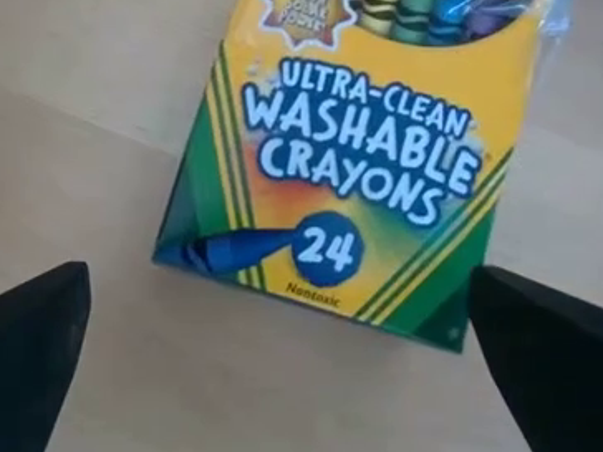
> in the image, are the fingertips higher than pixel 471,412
yes
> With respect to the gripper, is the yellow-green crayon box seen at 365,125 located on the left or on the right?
right
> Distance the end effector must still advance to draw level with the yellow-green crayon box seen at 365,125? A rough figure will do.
1 in
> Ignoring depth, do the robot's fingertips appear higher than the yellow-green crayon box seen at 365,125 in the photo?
no
